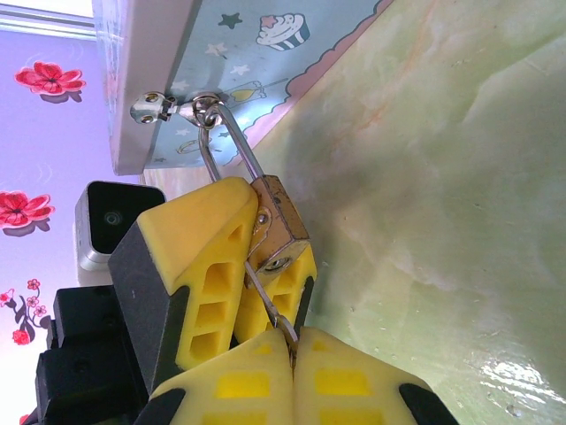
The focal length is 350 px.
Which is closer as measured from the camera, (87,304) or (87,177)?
(87,304)

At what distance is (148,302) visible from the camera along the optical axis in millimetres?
106

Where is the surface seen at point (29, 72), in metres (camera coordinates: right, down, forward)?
(-0.516, -0.284, 0.687)

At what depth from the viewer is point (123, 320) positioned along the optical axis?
138mm

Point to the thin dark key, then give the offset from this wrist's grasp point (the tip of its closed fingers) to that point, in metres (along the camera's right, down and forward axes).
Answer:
(266, 299), offset (-0.008, -0.008, 0.021)

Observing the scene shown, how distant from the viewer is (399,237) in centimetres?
11.4

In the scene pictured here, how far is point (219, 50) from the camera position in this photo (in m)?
0.110

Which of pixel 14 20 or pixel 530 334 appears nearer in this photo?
pixel 530 334

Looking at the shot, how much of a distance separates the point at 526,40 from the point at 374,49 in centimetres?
4.8

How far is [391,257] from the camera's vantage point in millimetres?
118

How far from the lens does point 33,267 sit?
25.28 inches

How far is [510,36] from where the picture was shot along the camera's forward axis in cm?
7.8

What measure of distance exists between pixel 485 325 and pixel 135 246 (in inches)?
4.24

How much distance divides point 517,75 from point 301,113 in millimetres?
93

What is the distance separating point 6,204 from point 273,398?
0.780 m

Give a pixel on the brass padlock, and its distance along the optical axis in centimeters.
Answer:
[281,226], 10.2 centimeters

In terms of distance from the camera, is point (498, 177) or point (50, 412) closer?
point (498, 177)

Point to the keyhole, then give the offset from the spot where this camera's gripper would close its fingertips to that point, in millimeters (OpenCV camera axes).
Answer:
[277, 263], offset (-4, -21, 16)

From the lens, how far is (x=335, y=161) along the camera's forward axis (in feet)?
0.457

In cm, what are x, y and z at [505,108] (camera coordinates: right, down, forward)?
(5.2, -2.5, 8.1)
